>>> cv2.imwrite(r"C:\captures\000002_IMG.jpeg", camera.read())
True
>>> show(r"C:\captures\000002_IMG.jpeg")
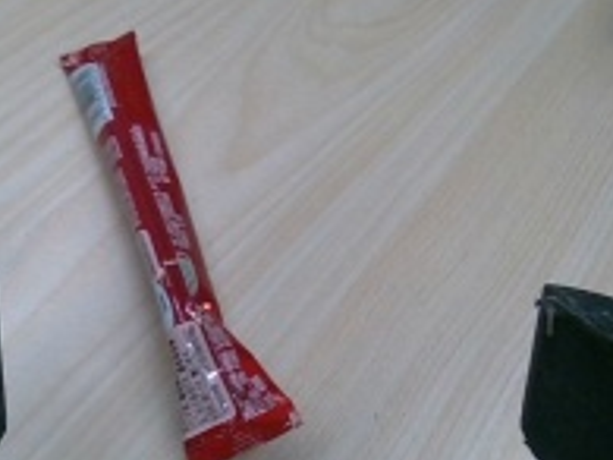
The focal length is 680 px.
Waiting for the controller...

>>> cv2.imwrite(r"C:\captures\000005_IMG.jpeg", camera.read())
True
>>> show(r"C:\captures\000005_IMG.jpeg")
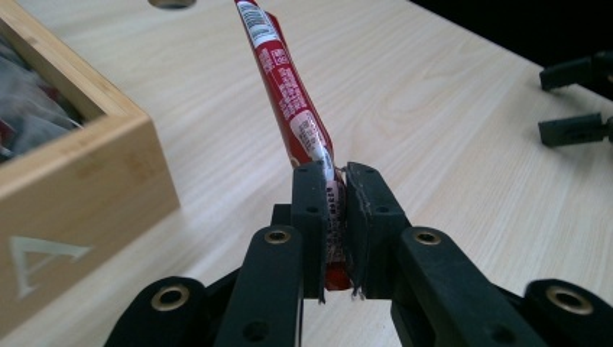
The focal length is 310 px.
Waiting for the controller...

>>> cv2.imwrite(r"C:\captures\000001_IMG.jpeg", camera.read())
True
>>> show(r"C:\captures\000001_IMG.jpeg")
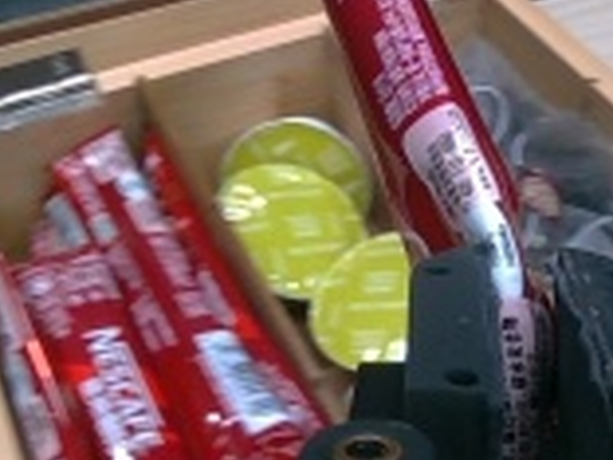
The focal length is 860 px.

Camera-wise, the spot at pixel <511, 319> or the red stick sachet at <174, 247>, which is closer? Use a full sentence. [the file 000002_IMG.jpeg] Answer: Of the spot at pixel <511, 319> and the red stick sachet at <174, 247>, the lower depth value goes to the red stick sachet at <174, 247>.
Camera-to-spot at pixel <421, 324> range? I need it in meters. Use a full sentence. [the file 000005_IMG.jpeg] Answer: In camera coordinates, the spot at pixel <421, 324> has a depth of 0.065 meters.
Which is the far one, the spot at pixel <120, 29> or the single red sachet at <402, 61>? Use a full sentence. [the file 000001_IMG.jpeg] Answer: For the spot at pixel <120, 29> versus the single red sachet at <402, 61>, the deeper object is the spot at pixel <120, 29>.
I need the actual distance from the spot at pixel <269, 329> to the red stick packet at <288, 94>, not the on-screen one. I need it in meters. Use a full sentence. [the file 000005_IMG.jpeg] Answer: Measured point to point, the spot at pixel <269, 329> and the red stick packet at <288, 94> are 0.094 meters apart.
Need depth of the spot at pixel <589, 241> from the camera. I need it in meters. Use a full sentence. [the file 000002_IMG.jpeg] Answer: The z-distance from the camera to the spot at pixel <589, 241> is 0.235 meters.
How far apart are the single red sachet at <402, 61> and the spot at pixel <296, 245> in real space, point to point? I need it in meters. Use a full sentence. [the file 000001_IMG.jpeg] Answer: A string stretched from the single red sachet at <402, 61> to the spot at pixel <296, 245> would measure 0.162 meters.
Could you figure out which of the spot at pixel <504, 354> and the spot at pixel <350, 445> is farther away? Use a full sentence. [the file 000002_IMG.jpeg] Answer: Of the two, the spot at pixel <504, 354> and the spot at pixel <350, 445>, the farther is the spot at pixel <504, 354>.
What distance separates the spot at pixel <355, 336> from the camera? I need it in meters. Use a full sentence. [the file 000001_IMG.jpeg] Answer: The camera is separated from the spot at pixel <355, 336> by 0.264 meters.
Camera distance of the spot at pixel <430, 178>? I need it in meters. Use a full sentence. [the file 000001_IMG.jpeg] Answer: In camera coordinates, the spot at pixel <430, 178> has a depth of 0.122 meters.
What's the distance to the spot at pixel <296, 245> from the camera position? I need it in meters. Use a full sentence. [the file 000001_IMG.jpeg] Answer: The spot at pixel <296, 245> has a depth from the camera of 0.289 meters.
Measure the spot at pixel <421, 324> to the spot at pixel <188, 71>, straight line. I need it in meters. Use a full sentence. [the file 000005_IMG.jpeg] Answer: Going straight from the spot at pixel <421, 324> to the spot at pixel <188, 71> covers 0.267 meters.
